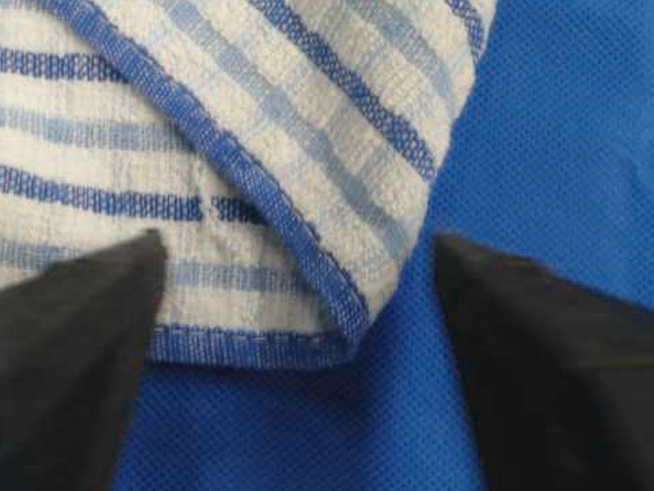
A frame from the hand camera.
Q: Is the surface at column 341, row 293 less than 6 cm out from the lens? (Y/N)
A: N
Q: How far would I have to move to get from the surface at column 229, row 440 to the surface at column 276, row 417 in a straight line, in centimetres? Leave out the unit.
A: 1.0
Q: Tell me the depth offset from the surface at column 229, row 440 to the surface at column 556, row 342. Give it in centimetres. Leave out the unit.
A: -7.0
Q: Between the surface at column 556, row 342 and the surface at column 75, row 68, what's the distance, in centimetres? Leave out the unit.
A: 10.8
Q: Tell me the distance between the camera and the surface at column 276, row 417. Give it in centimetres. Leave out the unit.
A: 17.6
